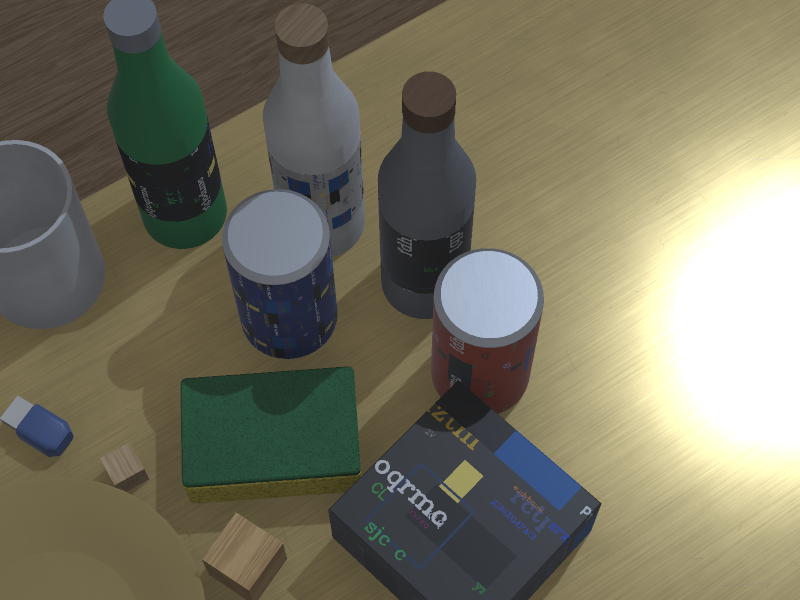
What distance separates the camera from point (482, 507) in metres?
0.90

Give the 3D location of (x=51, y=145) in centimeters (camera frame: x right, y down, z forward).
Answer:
(-36.4, -16.1, 155.8)

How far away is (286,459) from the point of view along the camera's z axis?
0.93 m

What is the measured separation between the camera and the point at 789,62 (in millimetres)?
1108

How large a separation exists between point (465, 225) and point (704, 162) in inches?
9.37

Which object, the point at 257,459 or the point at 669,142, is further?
the point at 669,142

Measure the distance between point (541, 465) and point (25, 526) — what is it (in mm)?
328

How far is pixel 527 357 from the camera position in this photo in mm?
925

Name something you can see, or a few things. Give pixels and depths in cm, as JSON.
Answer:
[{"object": "can", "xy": [281, 272], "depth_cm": 89.8}, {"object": "block", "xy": [245, 558], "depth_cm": 91.1}]

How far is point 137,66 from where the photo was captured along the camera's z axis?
0.87m

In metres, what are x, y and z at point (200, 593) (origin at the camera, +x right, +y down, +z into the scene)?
(-0.122, 0.180, 0.914)

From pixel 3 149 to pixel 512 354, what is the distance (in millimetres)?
350

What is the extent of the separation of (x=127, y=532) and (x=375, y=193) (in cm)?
29.6

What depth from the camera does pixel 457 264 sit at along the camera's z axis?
0.90 meters

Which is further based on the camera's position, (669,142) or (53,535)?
(669,142)

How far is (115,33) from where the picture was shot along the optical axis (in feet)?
2.76

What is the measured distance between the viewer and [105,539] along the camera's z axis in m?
0.94

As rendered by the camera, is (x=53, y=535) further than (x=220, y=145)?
No
